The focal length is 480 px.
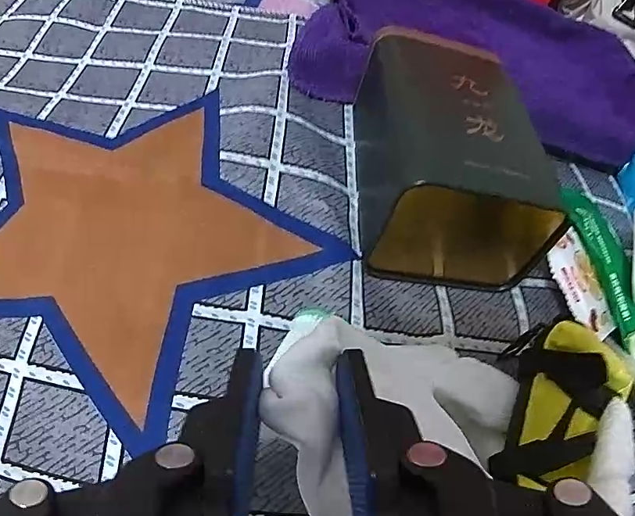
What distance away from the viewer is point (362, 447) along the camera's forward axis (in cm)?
8.5

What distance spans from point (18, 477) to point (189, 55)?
0.254 meters

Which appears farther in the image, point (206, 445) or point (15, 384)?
point (15, 384)

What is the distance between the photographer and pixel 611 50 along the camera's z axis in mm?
415

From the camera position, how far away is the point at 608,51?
0.415 m

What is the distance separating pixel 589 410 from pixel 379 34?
0.207 m

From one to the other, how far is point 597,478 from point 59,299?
0.220 m

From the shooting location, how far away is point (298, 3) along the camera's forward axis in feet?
1.139

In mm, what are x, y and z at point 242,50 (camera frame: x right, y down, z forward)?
(-48, -135, 290)

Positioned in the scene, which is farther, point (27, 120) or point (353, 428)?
point (27, 120)

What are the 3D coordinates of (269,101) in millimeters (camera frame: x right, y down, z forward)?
(-27, -88, 259)

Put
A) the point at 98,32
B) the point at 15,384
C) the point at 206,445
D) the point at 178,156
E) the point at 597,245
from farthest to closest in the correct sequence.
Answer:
1. the point at 98,32
2. the point at 597,245
3. the point at 178,156
4. the point at 15,384
5. the point at 206,445

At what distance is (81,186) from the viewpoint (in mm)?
203

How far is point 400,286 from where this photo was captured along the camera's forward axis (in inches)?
8.50

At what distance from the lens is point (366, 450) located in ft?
0.272

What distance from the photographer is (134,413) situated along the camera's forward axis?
6.15 inches

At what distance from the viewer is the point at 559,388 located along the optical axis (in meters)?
0.172

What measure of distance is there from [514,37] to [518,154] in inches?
11.62

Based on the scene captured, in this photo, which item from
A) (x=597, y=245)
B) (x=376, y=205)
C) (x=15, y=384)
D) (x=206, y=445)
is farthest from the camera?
(x=597, y=245)

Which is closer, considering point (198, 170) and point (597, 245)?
point (198, 170)

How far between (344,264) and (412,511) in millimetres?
147

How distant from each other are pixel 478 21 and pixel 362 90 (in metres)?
0.238

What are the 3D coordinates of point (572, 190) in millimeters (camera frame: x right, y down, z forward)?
(166, -42, 279)
